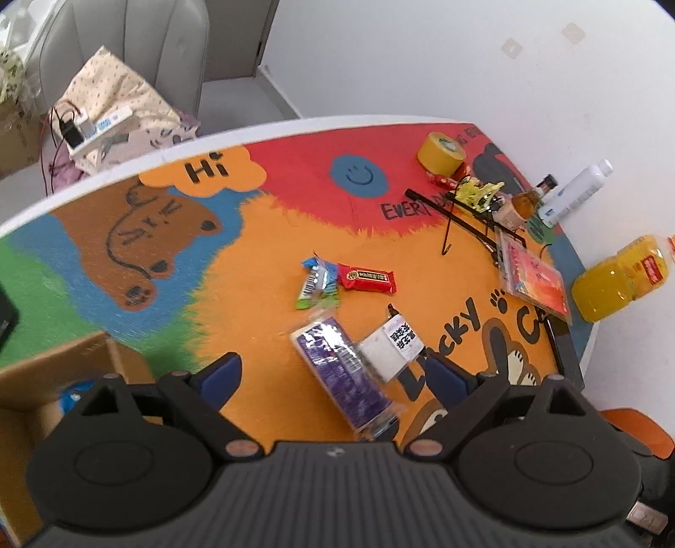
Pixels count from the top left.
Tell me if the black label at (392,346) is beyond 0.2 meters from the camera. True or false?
true
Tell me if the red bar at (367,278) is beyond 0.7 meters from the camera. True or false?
false
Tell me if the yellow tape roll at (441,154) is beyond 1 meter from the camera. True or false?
false
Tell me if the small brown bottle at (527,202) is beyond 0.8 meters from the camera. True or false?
false
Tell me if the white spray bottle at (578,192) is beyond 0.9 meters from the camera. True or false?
false
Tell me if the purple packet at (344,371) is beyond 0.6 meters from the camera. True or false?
false
